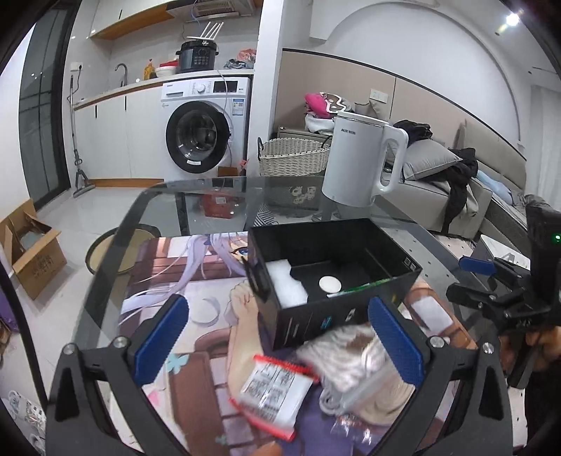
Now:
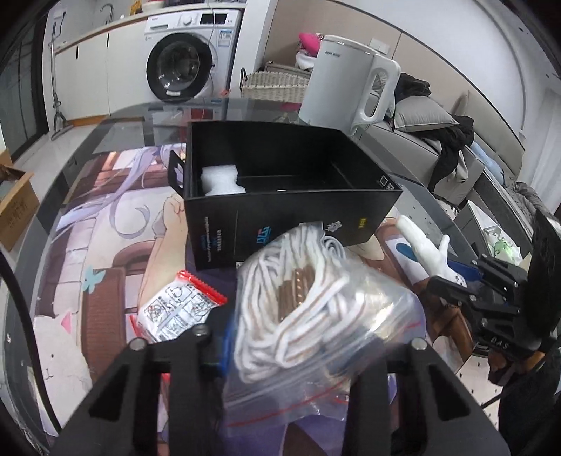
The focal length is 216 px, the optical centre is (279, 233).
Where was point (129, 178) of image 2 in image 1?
[188, 267]
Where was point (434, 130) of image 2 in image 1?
[440, 172]
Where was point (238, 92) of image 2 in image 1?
[257, 162]
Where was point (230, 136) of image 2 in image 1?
[283, 237]
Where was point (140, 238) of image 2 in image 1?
[215, 326]
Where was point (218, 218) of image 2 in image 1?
[299, 317]
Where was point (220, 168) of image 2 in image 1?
[276, 263]
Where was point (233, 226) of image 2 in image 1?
[307, 320]
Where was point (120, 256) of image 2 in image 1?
[200, 343]
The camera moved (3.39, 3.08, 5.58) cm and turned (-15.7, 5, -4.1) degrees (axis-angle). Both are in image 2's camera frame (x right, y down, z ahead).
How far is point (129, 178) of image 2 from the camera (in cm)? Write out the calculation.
In image 1: (188, 267)
Lens distortion: too large to triangulate
Estimated depth ≈ 21.2 cm
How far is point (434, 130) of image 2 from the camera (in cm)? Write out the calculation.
In image 1: (440, 172)
Lens distortion: too large to triangulate
Estimated depth ≈ 106.6 cm
